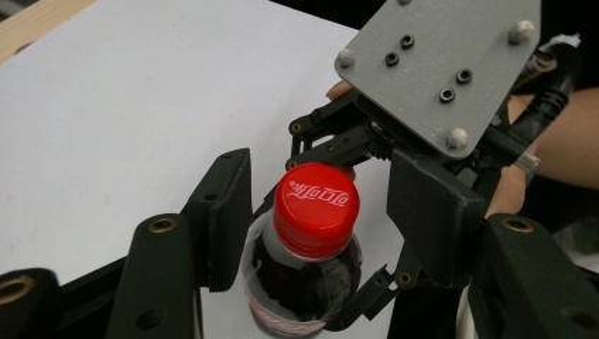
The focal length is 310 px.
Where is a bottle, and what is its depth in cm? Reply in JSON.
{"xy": [303, 256], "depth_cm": 12.1}
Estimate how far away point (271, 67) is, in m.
0.41
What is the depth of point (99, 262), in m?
0.26
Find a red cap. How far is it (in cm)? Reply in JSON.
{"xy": [317, 199], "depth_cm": 11.1}
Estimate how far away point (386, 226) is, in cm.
30.8
